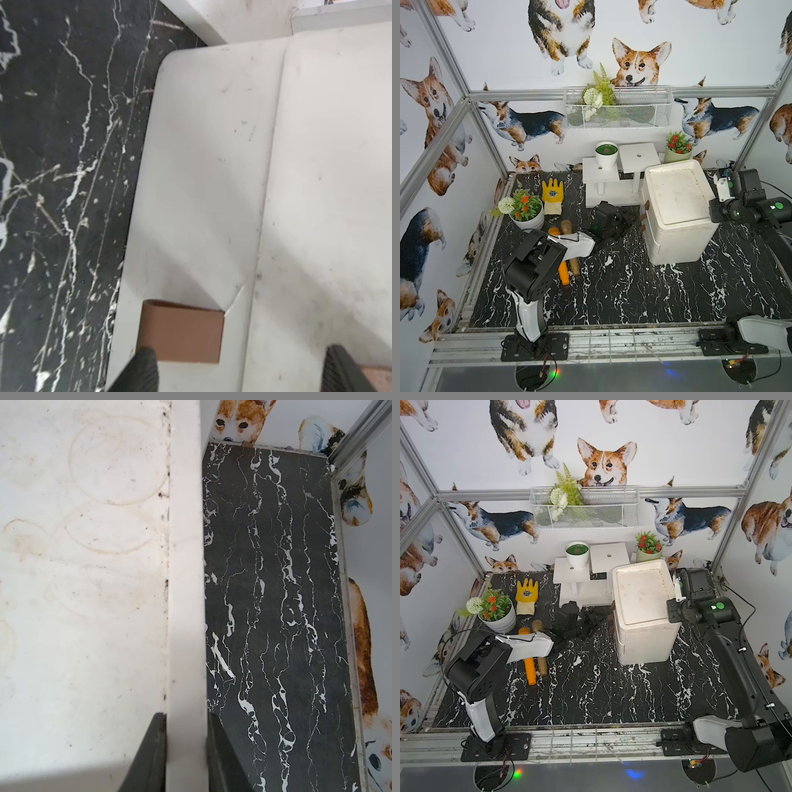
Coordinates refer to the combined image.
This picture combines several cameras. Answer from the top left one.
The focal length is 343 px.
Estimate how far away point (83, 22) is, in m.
0.15
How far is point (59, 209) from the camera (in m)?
0.14
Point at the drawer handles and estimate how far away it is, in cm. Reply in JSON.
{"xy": [182, 331], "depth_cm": 14.1}
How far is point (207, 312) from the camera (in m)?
0.14
